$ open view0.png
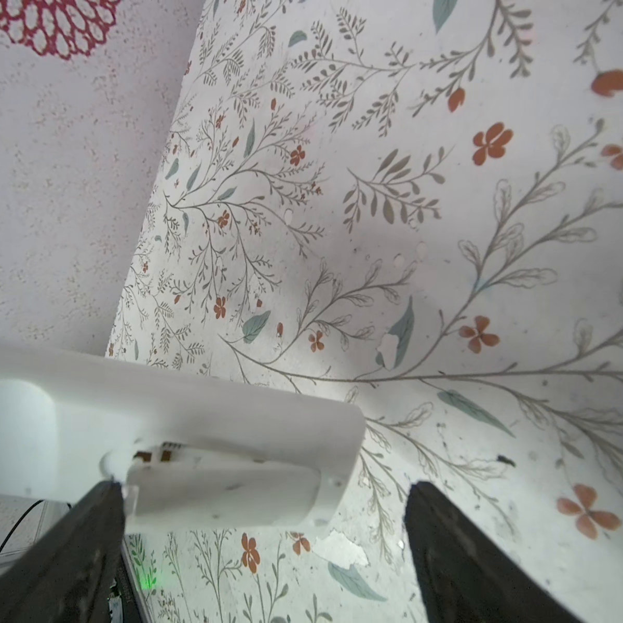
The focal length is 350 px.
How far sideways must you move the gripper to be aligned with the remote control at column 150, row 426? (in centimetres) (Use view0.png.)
left 3.3 centimetres
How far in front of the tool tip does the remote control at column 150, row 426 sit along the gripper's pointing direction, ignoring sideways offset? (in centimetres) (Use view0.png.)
roughly 1.4 centimetres
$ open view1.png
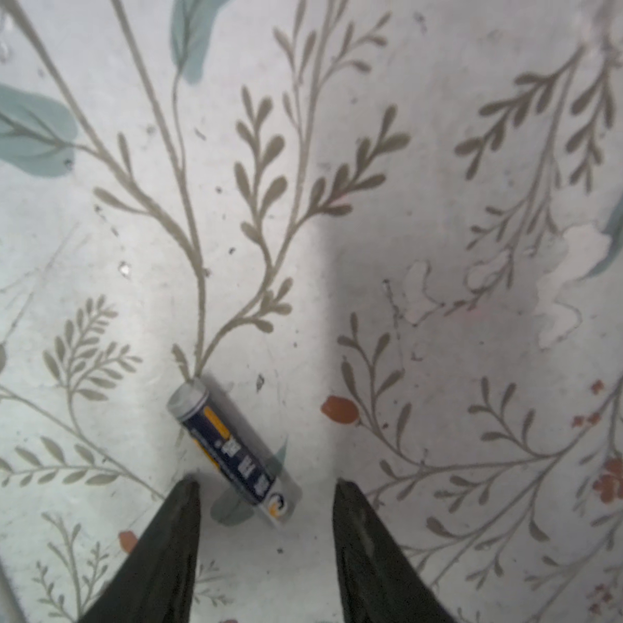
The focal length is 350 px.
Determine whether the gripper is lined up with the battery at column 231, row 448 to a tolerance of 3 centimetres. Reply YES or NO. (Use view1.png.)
YES
